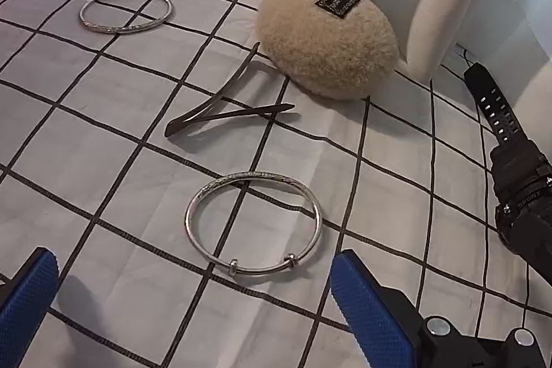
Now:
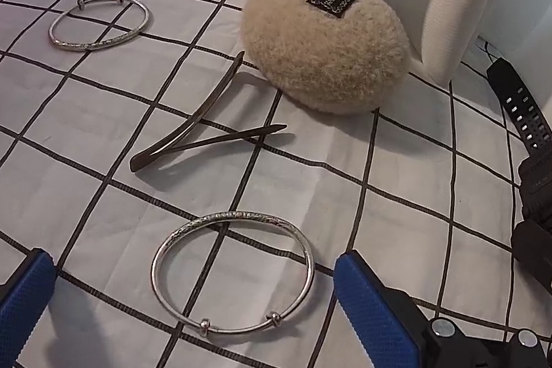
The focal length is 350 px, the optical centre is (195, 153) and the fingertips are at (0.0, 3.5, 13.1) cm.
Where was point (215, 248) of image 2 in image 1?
[238, 201]
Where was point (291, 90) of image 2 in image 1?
[298, 77]
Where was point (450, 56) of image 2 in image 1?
[431, 58]
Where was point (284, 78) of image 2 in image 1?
[293, 66]
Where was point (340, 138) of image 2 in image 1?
[338, 119]
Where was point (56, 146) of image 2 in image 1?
[93, 113]
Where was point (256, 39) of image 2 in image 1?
[272, 32]
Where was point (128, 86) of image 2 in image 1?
[156, 66]
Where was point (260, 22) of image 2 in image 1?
[276, 19]
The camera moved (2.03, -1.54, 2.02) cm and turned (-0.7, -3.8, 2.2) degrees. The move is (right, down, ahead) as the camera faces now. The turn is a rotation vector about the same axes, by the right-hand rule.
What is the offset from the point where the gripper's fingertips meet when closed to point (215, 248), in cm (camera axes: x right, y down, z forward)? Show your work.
In image 1: (238, 201)
Lens distortion: small
Without the rotation = (238, 201) rotated by (0.7, 3.8, -2.2) degrees = (263, 195)
Parallax in y = 195 - 248 = -53 px
Pixels from centre = 195 - 153 = 42 px
Depth = (focal length * move down - pixels from centre * move ahead) / parallax = (350 * (-1.54) - 42 * 2.02) / (-53) = (-539 - 84.84) / (-53) = -623.84 / (-53) = 11.8 cm
Right of the camera = (x - centre x) * depth / focal length = (215 - 195) * 11.8 / 350 = 0.7 cm
Down from the camera = (y - centre y) * depth / focal length = (248 - 153) * 11.8 / 350 = 3.2 cm
Offset = (right, down, depth) - fingertips = (0.7, 3.2, 11.8) - (0.0, 3.5, 13.1) = (0.7, -0.3, -1.3) cm
Would closing now pinch that exact spot? yes
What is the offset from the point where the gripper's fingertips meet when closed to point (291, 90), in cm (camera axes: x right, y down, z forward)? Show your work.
In image 1: (298, 77)
Lens distortion: too large to triangulate
Depth by eye ≈ 14.0 cm
Right of the camera ≈ 4.0 cm
Down from the camera ≈ -2.6 cm
Offset = (right, down, depth) - fingertips = (4.0, -2.6, 14.0) - (0.0, 3.5, 13.1) = (4.0, -6.1, 0.9) cm
Would closing now pinch that exact spot? no
